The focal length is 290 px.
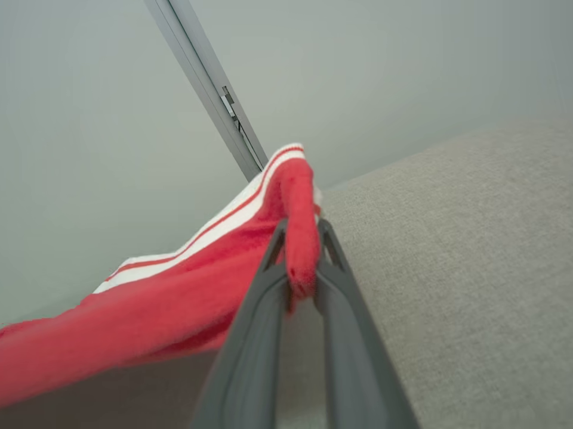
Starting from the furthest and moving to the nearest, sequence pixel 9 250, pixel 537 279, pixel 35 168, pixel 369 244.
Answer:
pixel 9 250, pixel 35 168, pixel 369 244, pixel 537 279

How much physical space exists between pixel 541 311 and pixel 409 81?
20.40 inches

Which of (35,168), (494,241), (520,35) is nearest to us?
(494,241)

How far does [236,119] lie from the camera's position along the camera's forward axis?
0.605 metres

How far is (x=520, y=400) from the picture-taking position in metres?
0.125

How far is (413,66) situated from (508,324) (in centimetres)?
52.8

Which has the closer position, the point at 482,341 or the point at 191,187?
the point at 482,341

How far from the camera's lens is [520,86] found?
21.05 inches

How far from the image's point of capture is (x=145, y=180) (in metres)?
0.663

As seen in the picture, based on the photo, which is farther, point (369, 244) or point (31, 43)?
point (31, 43)

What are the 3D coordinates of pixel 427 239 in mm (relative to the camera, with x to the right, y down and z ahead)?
(113, 20, 225)

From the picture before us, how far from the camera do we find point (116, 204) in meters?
0.691

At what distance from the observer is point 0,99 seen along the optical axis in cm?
57.7

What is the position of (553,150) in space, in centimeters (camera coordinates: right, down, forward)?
(25.0, -6.0, 24.9)

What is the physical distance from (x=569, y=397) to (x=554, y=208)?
138 mm

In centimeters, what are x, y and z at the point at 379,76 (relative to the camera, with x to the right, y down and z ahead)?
(17.9, -26.7, 54.7)

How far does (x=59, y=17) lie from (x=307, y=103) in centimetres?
46.2

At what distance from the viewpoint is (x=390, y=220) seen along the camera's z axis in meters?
0.264

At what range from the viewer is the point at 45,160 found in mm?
639

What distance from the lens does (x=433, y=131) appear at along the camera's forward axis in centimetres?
59.6

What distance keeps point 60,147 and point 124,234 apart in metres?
0.230

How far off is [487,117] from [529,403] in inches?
24.24

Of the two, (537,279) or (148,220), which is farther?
(148,220)
